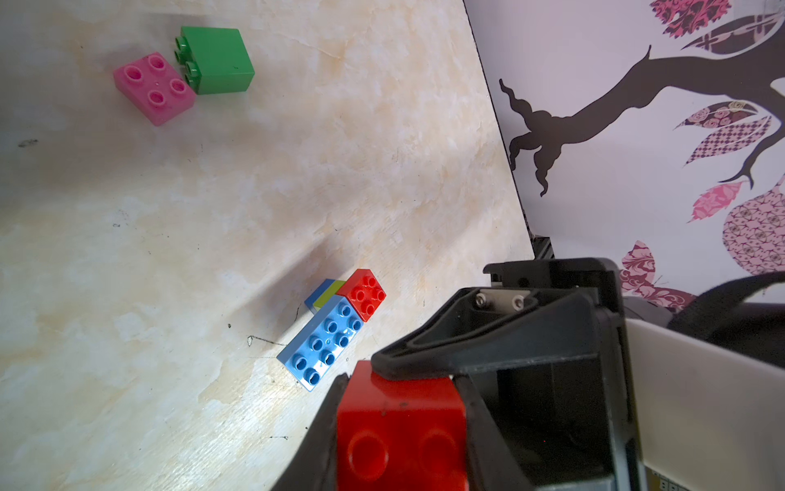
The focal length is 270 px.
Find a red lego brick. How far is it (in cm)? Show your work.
Location: (402, 422)
Edge pixels: (337, 425), (465, 425)
Apparent size = 465 − 337 = 128 px
Actual size ≈ 3.2 cm
Depth = focal length × actual size / apparent size = 270 × 3.2 / 128 = 6.8 cm
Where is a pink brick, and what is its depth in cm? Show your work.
Location: (148, 80)
Edge pixels: (135, 105), (173, 68)
Apparent size = √((173 − 135)² + (105 − 68)²) = 53 px
Actual size ≈ 3.5 cm
Depth = focal length × actual size / apparent size = 270 × 3.5 / 53 = 17.8 cm
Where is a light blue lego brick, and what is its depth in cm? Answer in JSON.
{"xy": [309, 355], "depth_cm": 20.8}
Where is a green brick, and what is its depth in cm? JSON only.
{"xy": [211, 52], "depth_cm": 20.0}
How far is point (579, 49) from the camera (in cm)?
47.8
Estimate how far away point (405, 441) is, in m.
0.07
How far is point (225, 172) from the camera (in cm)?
22.9
